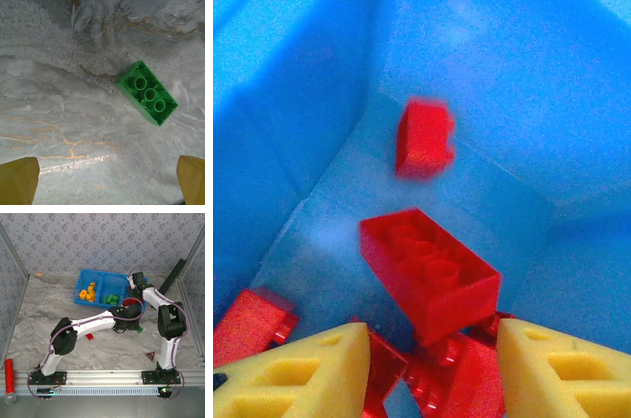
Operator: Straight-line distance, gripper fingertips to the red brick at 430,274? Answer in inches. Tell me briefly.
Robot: roughly 0.7 in
